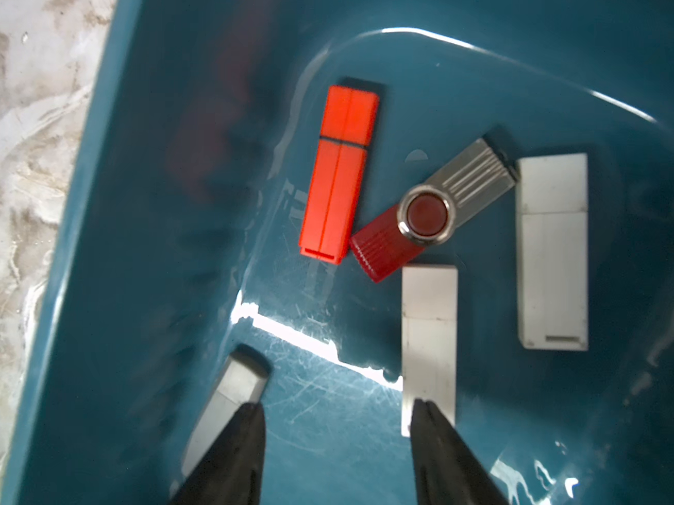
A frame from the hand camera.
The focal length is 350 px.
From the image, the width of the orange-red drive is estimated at 1.7 cm.
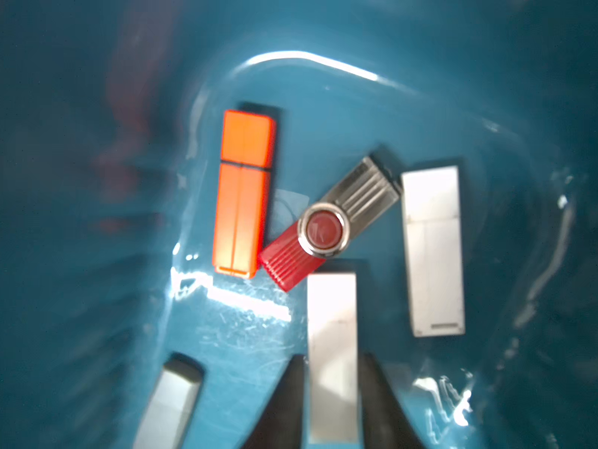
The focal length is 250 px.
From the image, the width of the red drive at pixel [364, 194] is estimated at 1.8 cm.
